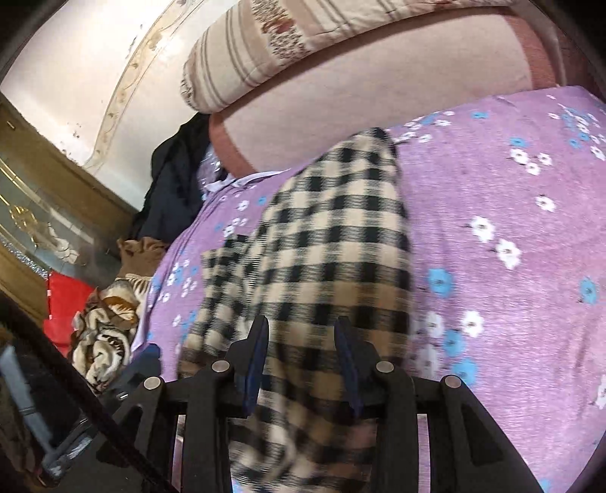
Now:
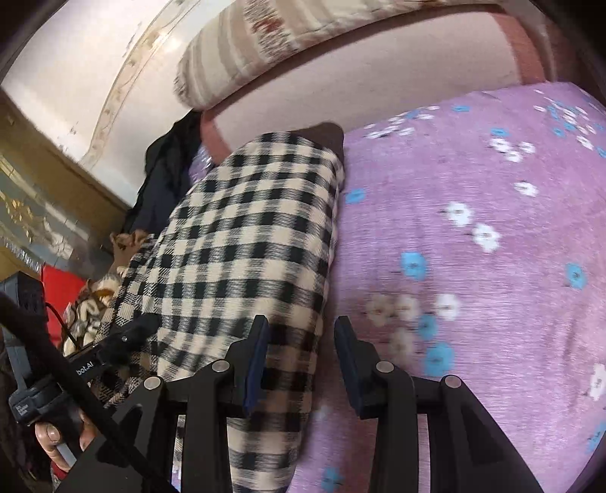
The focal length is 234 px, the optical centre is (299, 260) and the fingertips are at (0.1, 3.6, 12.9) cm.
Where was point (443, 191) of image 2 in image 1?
[467, 205]
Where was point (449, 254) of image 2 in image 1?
[474, 271]
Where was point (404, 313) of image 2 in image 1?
[432, 330]
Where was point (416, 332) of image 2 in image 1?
[442, 349]
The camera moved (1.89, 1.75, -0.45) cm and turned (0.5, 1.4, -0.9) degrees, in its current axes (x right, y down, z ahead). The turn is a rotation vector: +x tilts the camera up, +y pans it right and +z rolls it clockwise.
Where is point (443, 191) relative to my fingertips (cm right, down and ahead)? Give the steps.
Match in image 1: (467, 205)
Lens distortion: large, but it mostly cancels out here
Without the rotation = (467, 205) rotated by (-0.5, -1.4, 0.9) degrees = (459, 211)
Disparity in y = 211 - 191 = 20 px
Pixels from centre = 211 - 260 = -49 px
Depth = (focal length * move down - pixels from centre * move ahead) / disparity = (234 * 1.75 - (-49) * (-0.45)) / 20 = (409.5 - 22.05) / 20 = 387.45 / 20 = 19.4 cm
Right of the camera ~ 14.3 cm
Down from the camera ~ -6.9 cm
Offset = (right, down, depth) - fingertips = (14.3, -6.9, 19.4) - (0.1, 3.6, 12.9) = (14.2, -10.5, 6.5) cm
Between the fingers? no
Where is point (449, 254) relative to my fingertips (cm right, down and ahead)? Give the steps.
Match in image 1: (474, 271)
Lens distortion: too large to triangulate
Estimated depth ~ 16.3 cm
Right of the camera ~ 12.3 cm
Down from the camera ~ -0.5 cm
Offset = (right, down, depth) - fingertips = (12.3, -0.5, 16.3) - (0.1, 3.6, 12.9) = (12.2, -4.1, 3.4) cm
Between the fingers? no
